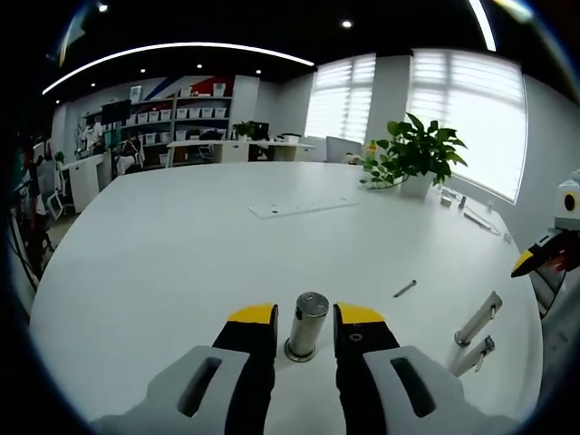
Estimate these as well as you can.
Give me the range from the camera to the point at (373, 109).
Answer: I'd estimate 2.42 m.
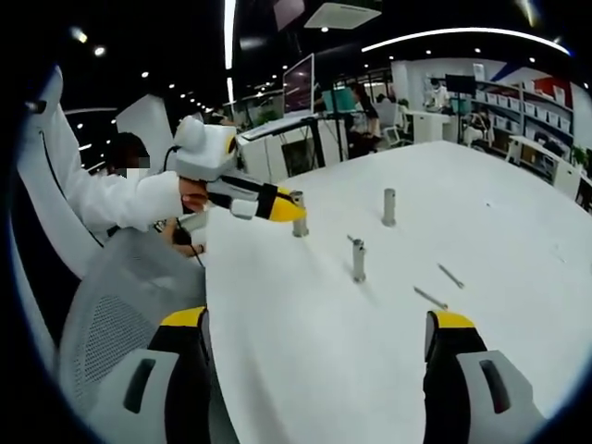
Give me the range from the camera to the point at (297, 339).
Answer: I'd estimate 0.20 m.
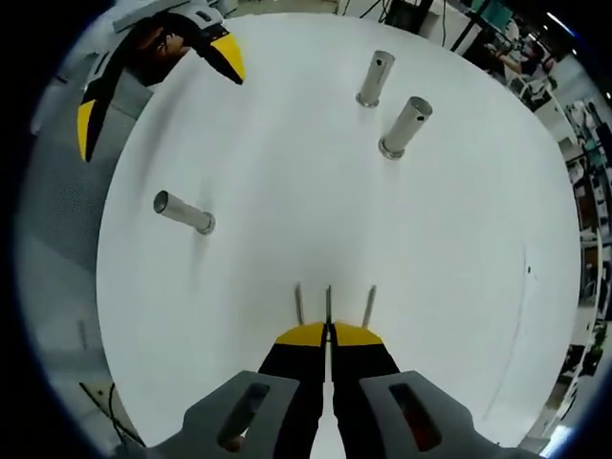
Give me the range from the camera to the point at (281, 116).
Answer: I'd estimate 0.17 m.
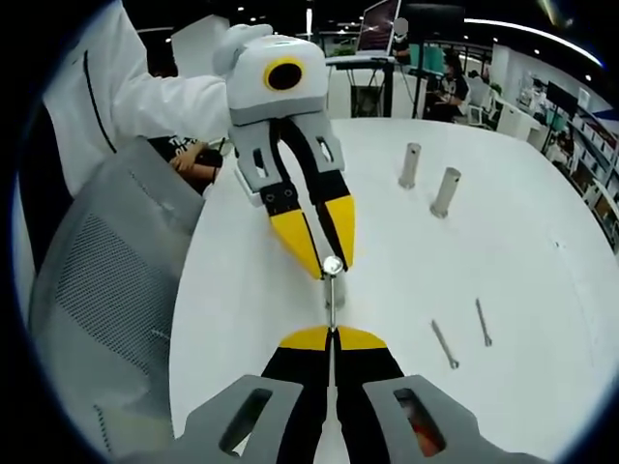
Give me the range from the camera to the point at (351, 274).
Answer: I'd estimate 0.20 m.
